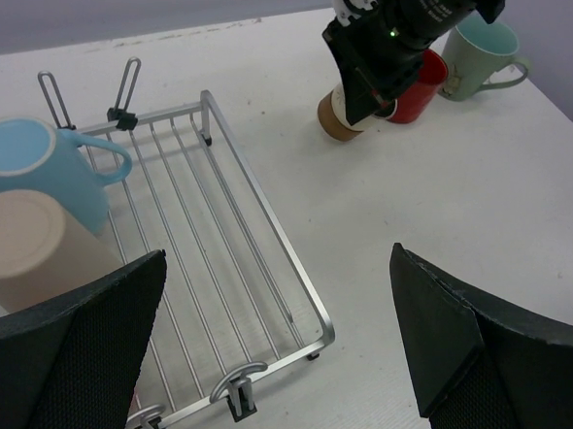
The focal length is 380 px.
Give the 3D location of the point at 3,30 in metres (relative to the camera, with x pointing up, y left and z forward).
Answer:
(0.250, 0.384, 0.519)

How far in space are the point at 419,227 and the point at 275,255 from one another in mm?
195

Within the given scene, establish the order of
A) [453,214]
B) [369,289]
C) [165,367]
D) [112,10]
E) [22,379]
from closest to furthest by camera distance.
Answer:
[22,379], [165,367], [369,289], [453,214], [112,10]

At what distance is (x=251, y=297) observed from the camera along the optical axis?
0.408 m

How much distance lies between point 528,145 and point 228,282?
0.533 metres

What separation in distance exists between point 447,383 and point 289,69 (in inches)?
23.07

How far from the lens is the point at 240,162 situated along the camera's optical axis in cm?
38.1

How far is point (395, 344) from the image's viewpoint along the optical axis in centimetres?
40.9

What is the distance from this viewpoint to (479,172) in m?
0.555

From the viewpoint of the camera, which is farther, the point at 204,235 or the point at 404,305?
the point at 204,235

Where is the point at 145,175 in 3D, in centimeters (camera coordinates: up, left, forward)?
(4.8, 17.1, 46.1)

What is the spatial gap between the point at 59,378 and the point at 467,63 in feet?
2.073

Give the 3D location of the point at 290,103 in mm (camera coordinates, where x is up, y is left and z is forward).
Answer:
(165, -7, 562)

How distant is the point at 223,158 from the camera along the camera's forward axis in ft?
1.622

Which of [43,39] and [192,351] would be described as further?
[43,39]

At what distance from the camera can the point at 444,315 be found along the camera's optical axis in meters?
0.085

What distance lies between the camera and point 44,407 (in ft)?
0.281

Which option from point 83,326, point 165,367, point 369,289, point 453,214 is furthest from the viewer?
point 453,214

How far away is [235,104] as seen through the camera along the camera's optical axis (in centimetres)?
54.5

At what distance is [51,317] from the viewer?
0.290ft

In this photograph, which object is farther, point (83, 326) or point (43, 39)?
point (43, 39)

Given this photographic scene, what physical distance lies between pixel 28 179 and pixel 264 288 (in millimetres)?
240

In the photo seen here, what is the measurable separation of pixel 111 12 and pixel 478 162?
595 millimetres
